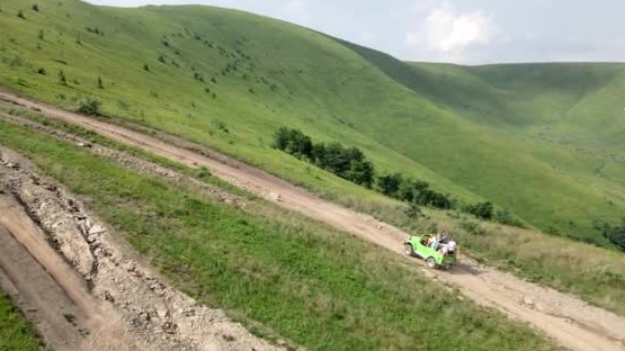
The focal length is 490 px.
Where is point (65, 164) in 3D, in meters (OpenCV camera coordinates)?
(-12.91, -0.56, 25.60)

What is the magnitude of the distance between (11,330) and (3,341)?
456 millimetres

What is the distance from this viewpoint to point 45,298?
15431mm

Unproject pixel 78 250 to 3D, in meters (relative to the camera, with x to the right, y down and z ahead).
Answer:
(-8.75, 2.80, 18.30)

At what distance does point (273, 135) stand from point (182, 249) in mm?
56918

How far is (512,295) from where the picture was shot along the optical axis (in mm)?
27963

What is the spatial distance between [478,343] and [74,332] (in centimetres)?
1597

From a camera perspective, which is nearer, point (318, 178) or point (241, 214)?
point (241, 214)

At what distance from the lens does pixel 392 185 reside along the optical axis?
224ft

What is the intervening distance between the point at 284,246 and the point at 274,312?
6156mm

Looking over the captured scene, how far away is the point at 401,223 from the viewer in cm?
3848

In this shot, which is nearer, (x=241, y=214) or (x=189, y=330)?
(x=189, y=330)

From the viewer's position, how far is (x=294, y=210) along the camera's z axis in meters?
34.7

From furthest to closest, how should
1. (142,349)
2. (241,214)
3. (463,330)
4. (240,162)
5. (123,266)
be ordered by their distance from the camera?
(240,162) → (241,214) → (463,330) → (123,266) → (142,349)

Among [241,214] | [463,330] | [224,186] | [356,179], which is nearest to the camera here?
[463,330]

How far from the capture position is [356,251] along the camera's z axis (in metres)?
28.0

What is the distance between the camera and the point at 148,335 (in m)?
15.5

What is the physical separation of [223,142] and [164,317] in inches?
1326

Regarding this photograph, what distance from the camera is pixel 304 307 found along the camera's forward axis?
19.7 meters

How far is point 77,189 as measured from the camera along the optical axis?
75.2ft

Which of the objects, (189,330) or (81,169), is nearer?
(189,330)

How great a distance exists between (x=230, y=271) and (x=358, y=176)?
1811 inches

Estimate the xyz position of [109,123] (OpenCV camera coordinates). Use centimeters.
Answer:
(-1809, -468, 4358)
